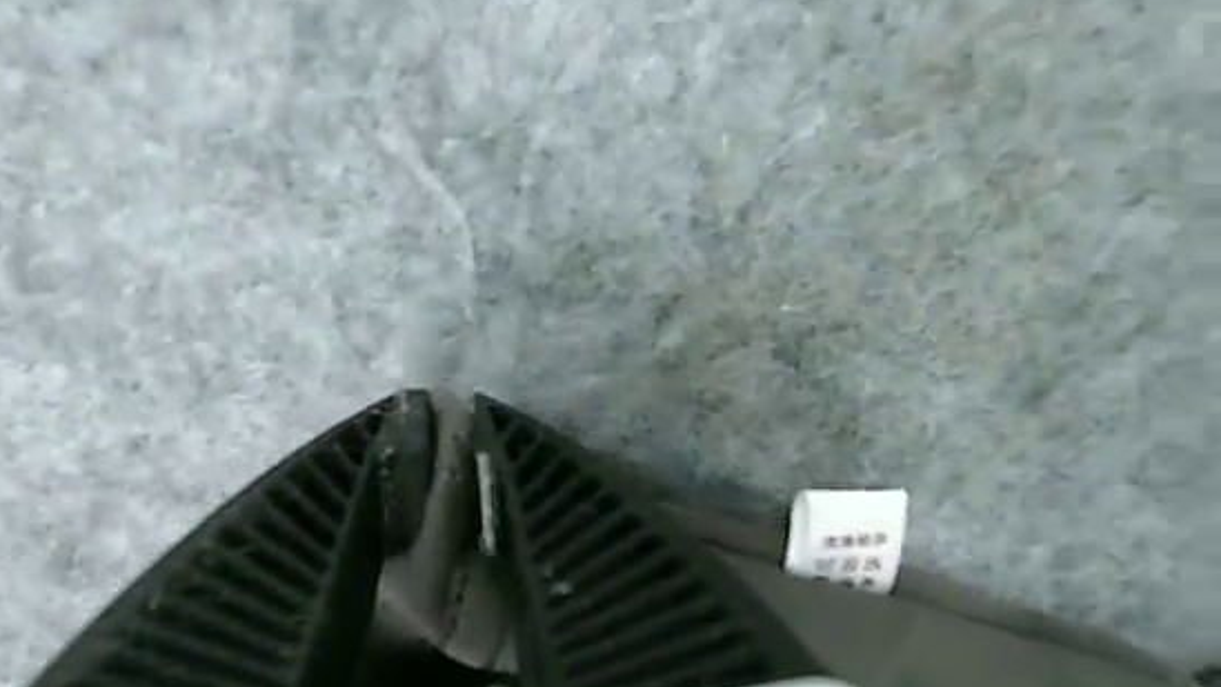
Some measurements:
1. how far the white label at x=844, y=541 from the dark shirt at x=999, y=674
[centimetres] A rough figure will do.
3
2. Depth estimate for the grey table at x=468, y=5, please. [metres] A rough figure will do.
0.11
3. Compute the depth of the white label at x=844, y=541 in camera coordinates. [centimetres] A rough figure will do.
14
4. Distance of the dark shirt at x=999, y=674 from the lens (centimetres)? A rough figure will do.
14
